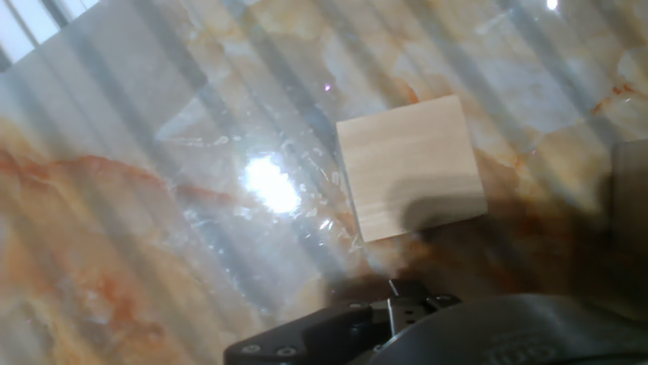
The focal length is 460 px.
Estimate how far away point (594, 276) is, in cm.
27.0
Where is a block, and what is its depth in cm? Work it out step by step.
Pixel: (410, 165)
Opposite edges: (349, 183), (473, 153)
Size in the image = sqrt((473 - 349)^2 + (183 - 153)^2) = 128 px
Real size ≈ 6.0 cm
Distance = focal length * real size / size in the image = 460 * 6.0 / 128 = 21.6 cm
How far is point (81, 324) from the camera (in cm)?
27.1
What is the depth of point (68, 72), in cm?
27.7
